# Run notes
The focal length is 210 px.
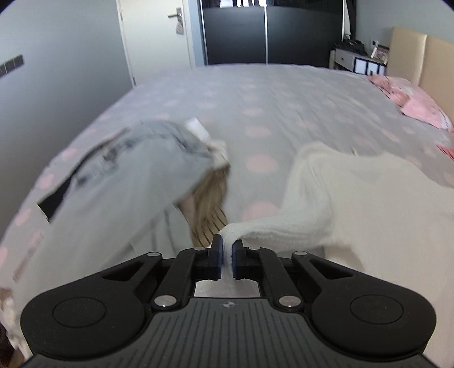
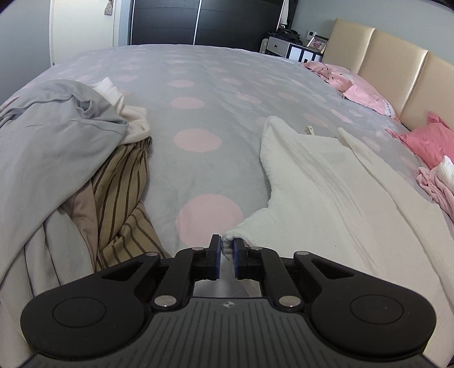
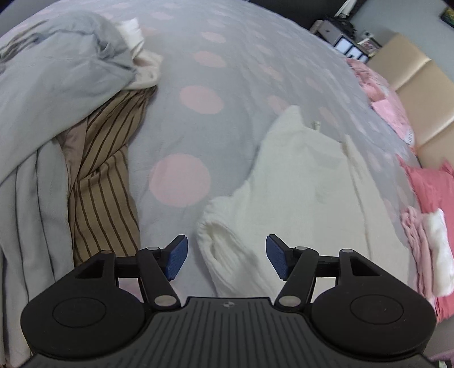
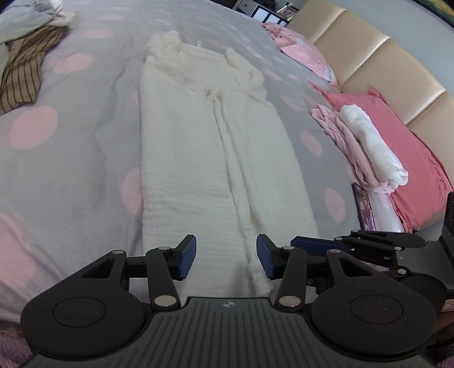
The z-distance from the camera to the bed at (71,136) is 7.4 in.
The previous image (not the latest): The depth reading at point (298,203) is 11.6 in.
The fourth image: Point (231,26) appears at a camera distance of 30.2 in.
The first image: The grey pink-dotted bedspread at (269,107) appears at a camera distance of 28.2 in.
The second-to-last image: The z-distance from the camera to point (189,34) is 16.7 in.
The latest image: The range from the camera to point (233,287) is 7.4 in.
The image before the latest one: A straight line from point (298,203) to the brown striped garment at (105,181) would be 9.8 in long.
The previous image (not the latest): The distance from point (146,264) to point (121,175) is 5.6 in.
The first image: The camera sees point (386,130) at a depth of 23.7 in.
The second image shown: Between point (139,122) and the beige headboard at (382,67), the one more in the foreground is point (139,122).
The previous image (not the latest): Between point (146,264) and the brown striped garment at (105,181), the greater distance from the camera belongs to the brown striped garment at (105,181).
